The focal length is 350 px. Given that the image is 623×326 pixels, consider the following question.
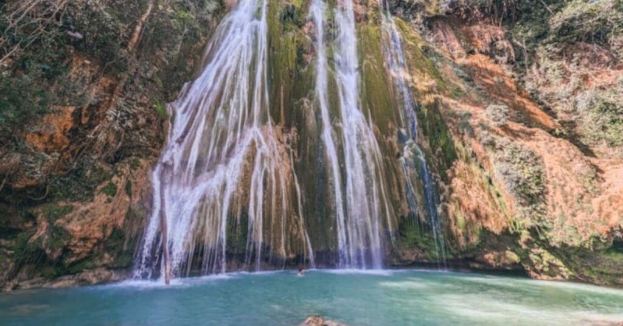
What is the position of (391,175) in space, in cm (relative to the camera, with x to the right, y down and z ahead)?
(311, 48, 1352)

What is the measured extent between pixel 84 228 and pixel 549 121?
18.4 meters

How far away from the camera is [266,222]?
11336 millimetres

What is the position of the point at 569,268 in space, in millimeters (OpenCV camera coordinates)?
(8632, 3528, 11617)

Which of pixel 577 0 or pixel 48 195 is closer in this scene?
pixel 48 195

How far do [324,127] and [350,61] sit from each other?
178 inches

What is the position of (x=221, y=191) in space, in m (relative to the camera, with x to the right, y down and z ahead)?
(-2.93, 0.94, 11.26)

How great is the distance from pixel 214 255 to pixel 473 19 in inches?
810

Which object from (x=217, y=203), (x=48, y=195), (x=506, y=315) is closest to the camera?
(x=506, y=315)

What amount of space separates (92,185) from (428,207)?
1106 centimetres

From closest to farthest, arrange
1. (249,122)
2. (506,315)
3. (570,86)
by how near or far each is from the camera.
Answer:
(506,315)
(249,122)
(570,86)

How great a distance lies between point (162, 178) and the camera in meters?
11.0

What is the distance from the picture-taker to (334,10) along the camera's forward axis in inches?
724

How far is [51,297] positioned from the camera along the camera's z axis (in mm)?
7543

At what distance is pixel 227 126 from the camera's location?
12.8 metres

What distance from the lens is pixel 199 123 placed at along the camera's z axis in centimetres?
1256

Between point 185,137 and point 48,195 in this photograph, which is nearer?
point 48,195

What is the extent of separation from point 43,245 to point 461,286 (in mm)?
10897

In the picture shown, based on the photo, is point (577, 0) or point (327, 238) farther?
point (577, 0)

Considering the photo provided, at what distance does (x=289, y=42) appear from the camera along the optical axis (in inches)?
627

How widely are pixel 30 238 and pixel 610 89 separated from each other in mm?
21923

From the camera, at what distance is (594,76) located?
56.9 feet

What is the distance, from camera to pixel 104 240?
929 centimetres
